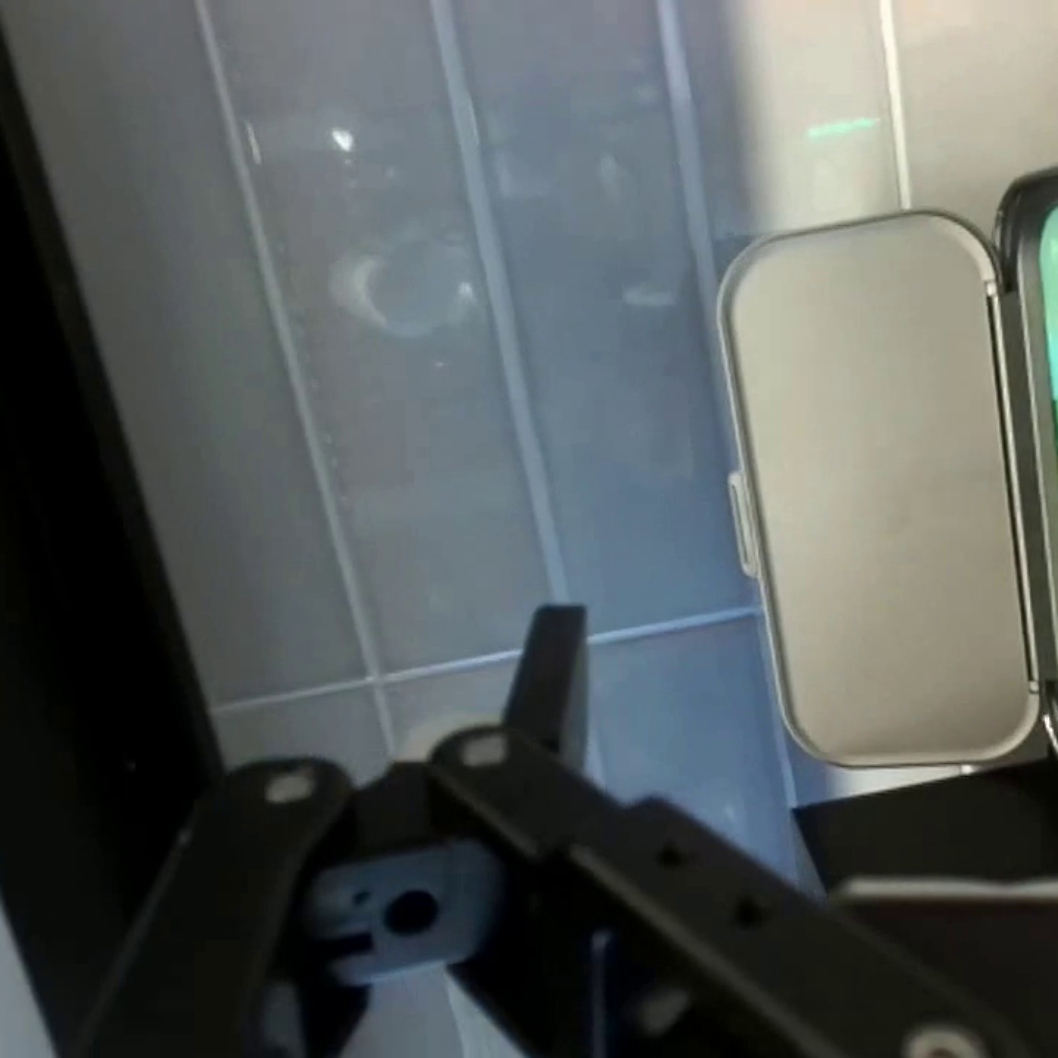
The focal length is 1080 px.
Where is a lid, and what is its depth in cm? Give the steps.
Location: (870, 487)
Edge pixels: (849, 223), (900, 763)
Apparent size = √((900 - 849)² + (763 - 223)²) = 542 px
Real size ≈ 23.1 cm
Distance from the camera = focal length · real size / apparent size = 1080 · 23.1 / 542 = 46.0 cm
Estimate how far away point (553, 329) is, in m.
0.536
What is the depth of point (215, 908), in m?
0.090
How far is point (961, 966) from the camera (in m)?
0.087
